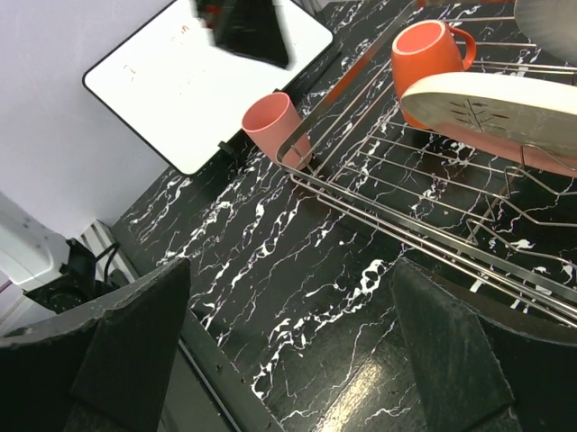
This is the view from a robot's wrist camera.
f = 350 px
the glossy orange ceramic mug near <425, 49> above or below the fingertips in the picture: above
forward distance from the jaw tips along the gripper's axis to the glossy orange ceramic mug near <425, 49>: 30 cm
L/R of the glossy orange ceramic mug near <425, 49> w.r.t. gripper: right
